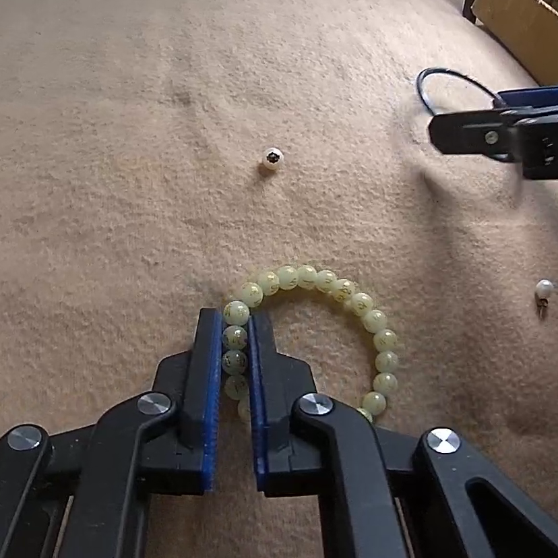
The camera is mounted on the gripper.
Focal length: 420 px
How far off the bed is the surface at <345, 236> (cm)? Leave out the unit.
0.0
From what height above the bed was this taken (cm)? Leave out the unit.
12.4
